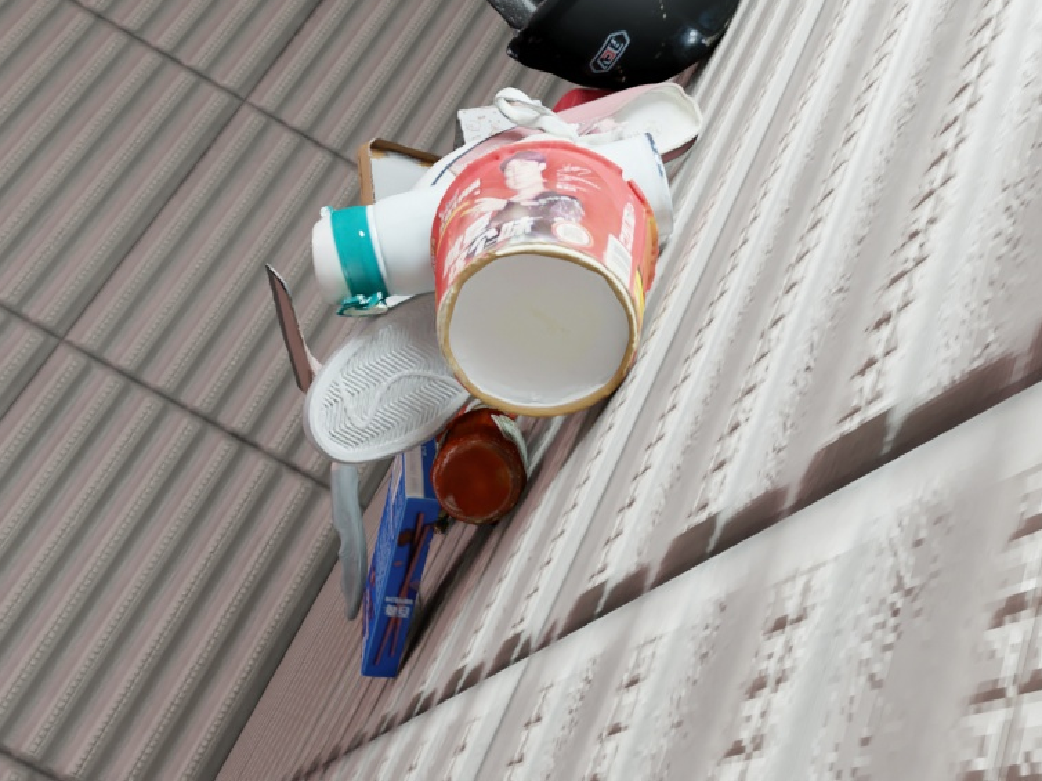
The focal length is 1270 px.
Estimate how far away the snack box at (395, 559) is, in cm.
89.0
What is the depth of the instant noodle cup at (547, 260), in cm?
71.3
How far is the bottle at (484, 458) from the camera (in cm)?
87.8
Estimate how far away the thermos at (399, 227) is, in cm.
79.9
